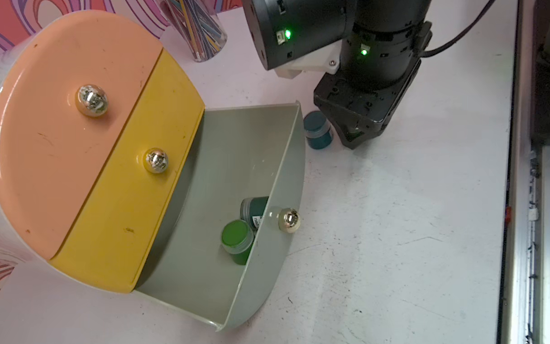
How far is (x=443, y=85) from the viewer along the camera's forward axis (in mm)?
379

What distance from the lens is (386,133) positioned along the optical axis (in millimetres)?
371

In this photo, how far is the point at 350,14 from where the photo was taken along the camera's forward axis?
0.667ft

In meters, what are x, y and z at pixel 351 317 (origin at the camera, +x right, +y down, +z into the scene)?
(0.069, 0.126, 0.274)

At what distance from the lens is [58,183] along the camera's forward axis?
211 mm

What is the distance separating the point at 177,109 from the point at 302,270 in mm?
207

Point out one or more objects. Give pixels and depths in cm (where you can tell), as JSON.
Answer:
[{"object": "dark green jar", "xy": [255, 209]}, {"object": "light green jar", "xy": [236, 237], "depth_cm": 30.3}]

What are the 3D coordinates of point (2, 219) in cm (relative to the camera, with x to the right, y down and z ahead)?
(-18.5, 3.0, 19.0)

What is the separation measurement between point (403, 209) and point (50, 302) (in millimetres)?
510

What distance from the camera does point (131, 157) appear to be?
26.8cm

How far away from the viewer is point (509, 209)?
0.285m

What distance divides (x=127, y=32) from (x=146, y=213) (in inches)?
5.98

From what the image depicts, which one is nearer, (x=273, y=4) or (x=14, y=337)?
(x=273, y=4)

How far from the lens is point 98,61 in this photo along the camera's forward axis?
0.244 metres

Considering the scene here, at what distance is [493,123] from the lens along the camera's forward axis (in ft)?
1.085

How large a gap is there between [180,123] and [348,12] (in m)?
0.198

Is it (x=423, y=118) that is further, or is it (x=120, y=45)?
(x=423, y=118)

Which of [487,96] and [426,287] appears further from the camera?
[487,96]
